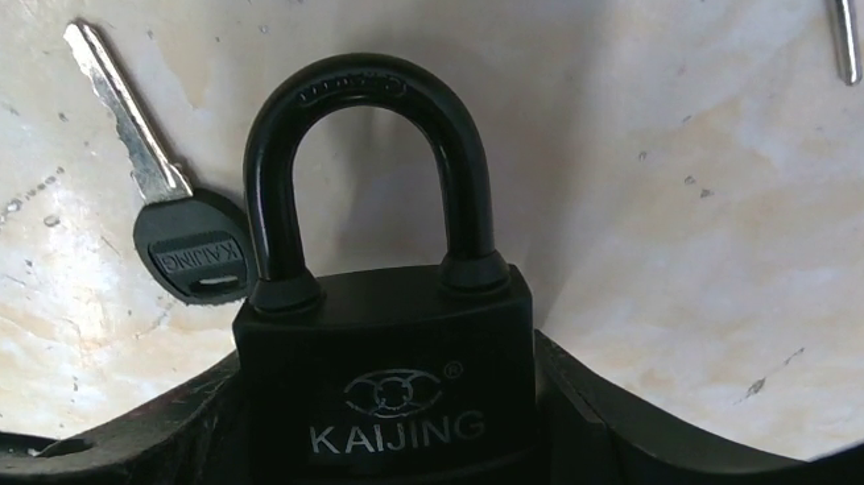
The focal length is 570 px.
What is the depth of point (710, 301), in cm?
14.2
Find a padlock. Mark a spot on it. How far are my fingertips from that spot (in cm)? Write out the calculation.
Where the fingertips would meet: pixel (409, 336), depth ≈ 14.9 cm
Padlock: pixel (388, 351), depth ≈ 9.8 cm
Ahead = object depth - fingertip depth = 9.8 - 14.9 = -5.1 cm
Right of the fingertips ≈ -0.2 cm
Down from the fingertips ≈ -0.4 cm
Total distance = √(ahead² + right² + down²) = √((-5.1)² + (-0.2)² + (-0.4)²) = 5.1 cm
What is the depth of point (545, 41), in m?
0.101
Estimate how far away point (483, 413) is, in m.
0.102
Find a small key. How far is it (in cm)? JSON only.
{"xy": [193, 245], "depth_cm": 12.5}
